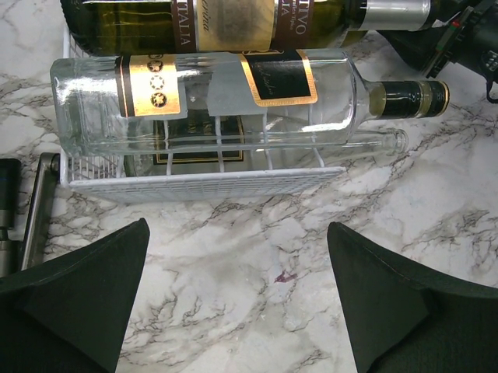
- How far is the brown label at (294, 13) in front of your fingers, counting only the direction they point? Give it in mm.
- 156mm
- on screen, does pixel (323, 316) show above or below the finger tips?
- below
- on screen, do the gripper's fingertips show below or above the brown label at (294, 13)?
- below
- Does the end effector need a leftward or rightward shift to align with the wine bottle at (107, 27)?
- left
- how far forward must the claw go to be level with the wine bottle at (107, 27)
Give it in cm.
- 14.1cm
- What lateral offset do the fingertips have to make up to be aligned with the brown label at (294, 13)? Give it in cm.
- right by 3.8cm
